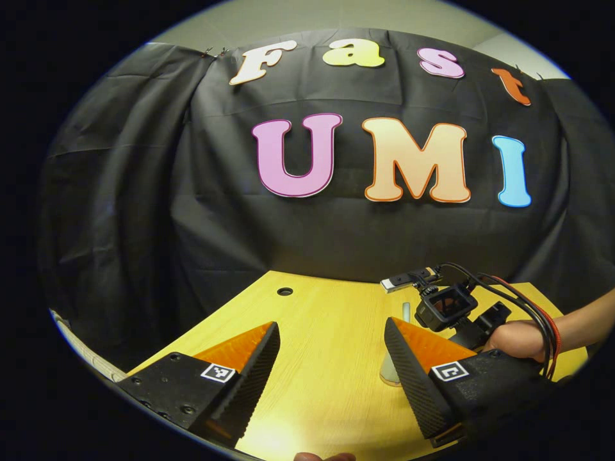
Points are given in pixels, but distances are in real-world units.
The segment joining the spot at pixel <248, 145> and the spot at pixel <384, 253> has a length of 0.614 metres.
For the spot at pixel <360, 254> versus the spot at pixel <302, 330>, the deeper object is the spot at pixel <360, 254>.
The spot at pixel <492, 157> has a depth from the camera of 0.419 metres.
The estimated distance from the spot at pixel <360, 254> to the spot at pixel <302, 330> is 0.329 metres.
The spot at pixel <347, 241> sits 0.641 metres from the camera.
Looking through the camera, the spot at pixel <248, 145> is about 0.639 metres away.
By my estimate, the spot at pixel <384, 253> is 0.612 metres from the camera.
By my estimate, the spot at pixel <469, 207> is 0.488 metres from the camera.
